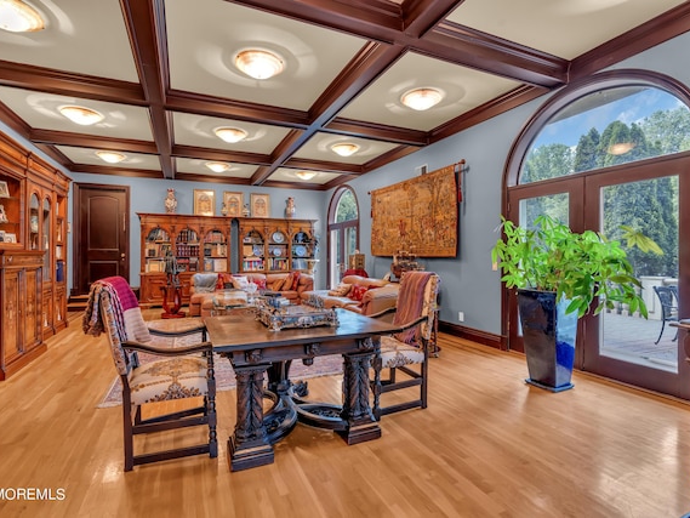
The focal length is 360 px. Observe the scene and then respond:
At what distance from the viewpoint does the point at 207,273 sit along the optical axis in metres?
7.53

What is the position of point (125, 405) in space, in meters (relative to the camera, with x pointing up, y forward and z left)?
(-0.82, 1.98, 1.23)

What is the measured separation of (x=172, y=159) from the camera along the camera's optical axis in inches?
269

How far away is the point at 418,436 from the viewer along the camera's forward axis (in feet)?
7.95

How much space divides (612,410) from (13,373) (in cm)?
541

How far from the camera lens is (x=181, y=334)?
258 cm

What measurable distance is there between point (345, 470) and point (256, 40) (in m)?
3.38

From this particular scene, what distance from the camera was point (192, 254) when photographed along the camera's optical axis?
8274mm

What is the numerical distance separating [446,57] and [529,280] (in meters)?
2.16

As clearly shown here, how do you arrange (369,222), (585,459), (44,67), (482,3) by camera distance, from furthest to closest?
1. (369,222)
2. (44,67)
3. (482,3)
4. (585,459)

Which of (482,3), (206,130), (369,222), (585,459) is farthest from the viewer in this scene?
(369,222)

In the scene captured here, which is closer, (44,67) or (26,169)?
(44,67)

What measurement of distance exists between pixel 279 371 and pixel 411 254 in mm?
3870

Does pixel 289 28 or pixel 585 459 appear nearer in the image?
pixel 585 459

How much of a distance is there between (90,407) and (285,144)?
4648 millimetres

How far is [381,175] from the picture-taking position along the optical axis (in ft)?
23.6

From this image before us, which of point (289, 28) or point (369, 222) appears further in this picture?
point (369, 222)

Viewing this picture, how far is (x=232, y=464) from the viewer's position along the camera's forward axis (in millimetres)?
1990

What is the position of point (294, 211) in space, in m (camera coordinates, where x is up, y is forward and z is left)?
(1.25, 9.46, 1.35)

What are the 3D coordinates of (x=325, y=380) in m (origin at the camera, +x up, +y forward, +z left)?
(-1.17, 3.48, 0.19)

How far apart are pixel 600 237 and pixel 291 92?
3530 millimetres

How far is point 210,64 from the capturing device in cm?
351

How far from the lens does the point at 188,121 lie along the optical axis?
5054 mm
